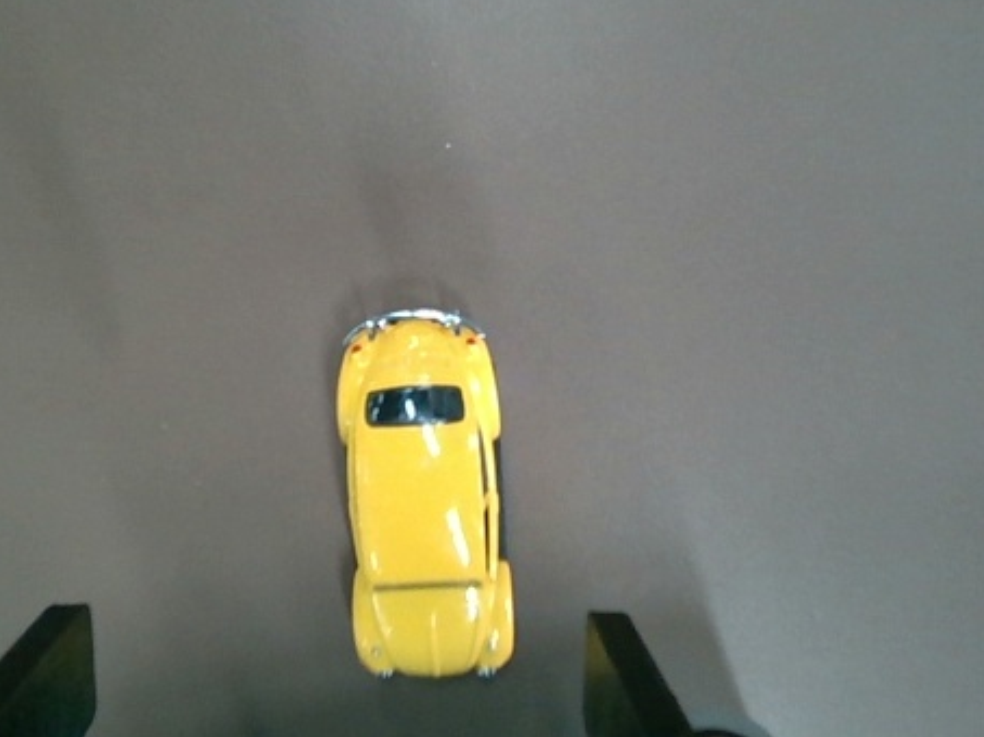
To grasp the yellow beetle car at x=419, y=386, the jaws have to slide right.
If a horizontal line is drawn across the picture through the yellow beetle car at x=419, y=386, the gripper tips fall below it.
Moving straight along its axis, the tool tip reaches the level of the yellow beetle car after 0.069 meters.
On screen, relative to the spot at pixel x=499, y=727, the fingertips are higher.
